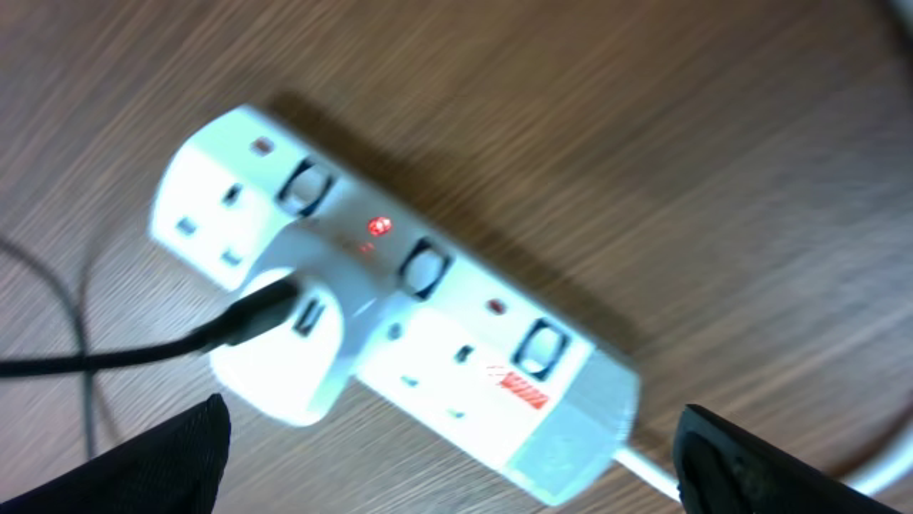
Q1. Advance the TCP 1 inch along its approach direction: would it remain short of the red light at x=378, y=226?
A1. yes

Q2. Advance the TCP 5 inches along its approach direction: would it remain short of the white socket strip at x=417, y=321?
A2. no

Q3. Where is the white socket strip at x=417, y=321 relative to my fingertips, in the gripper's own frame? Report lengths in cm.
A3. left: 1.4 centimeters; down: 2.6 centimeters; forward: 7.9 centimeters

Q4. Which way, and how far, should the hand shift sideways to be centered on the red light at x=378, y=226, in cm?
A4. left: 2.8 centimeters

